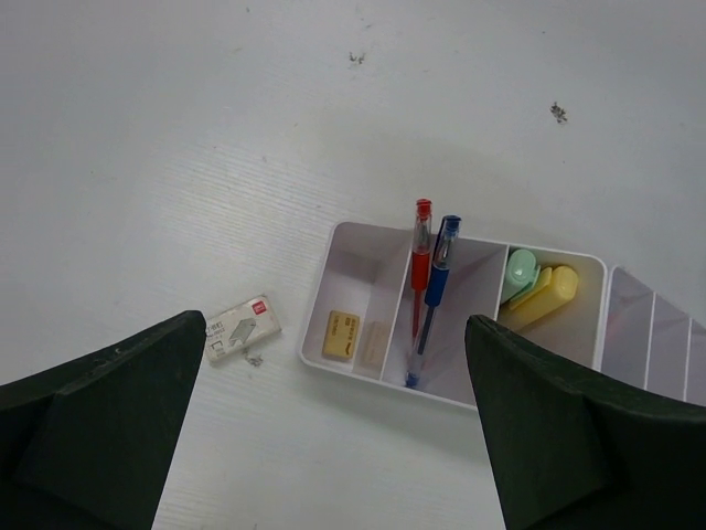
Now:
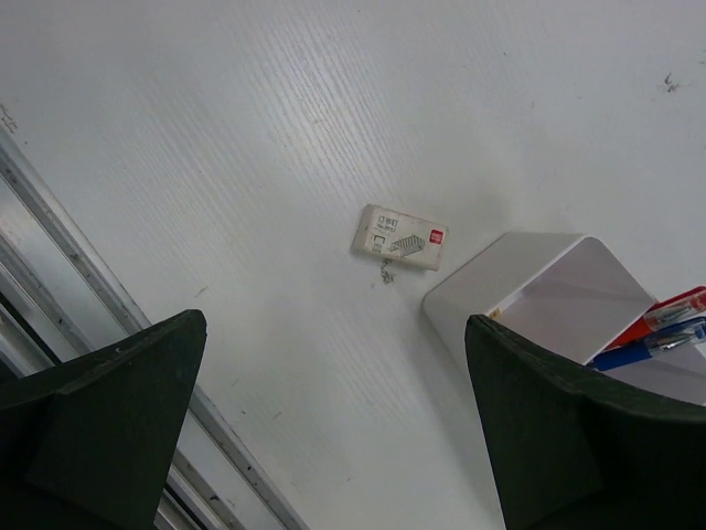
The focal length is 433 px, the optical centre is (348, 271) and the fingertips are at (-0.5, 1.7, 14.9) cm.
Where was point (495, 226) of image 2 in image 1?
[306, 259]
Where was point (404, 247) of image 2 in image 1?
[240, 334]
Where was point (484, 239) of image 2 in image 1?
[307, 274]
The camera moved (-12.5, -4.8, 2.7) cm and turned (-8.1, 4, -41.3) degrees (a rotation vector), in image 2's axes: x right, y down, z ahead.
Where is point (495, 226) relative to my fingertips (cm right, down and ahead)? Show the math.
Same point in image 1: (306, 259)
Lens distortion: small
Corrected for the turn = (306, 259) rotated by (8.1, -4, 41.3) degrees = (317, 166)
Disparity in x = 317 − 495 = -178 px
Pixels from centre = 317 − 348 = -31 px
Depth = (focal length × move right − pixels from centre × move ahead) / disparity = (433 × (-12.5) − (-31) × 2.7) / (-178) = (-5412.5 − (-83.7)) / (-178) = -5328.8 / (-178) = 29.9 cm
Right of the camera = (x − centre x) × depth / focal length = (495 − 348) × 29.9 / 433 = 10.2 cm
Down from the camera = (y − centre y) × depth / focal length = (226 − 271) × 29.9 / 433 = -3.1 cm
Offset = (right, down, depth) − fingertips = (10.2, -3.1, 29.9) − (-0.5, 1.7, 14.9) = (10.7, -4.8, 15.0) cm
Between the fingers? no
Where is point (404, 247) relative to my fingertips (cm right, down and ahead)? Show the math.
Same point in image 1: (240, 334)
Lens distortion: small
Corrected for the turn = (240, 334) rotated by (8.1, -4, 41.3) degrees = (216, 179)
Disparity in x = 216 − 404 = -188 px
Pixels from centre = 216 − 348 = -132 px
Depth = (focal length × move right − pixels from centre × move ahead) / disparity = (433 × (-12.5) − (-132) × 2.7) / (-188) = (-5412.5 − (-356.4)) / (-188) = -5056.1 / (-188) = 26.9 cm
Right of the camera = (x − centre x) × depth / focal length = (404 − 348) × 26.9 / 433 = 3.5 cm
Down from the camera = (y − centre y) × depth / focal length = (247 − 271) × 26.9 / 433 = -1.5 cm
Offset = (right, down, depth) − fingertips = (3.5, -1.5, 26.9) − (-0.5, 1.7, 14.9) = (4.0, -3.2, 12.0) cm
Between the fingers? no
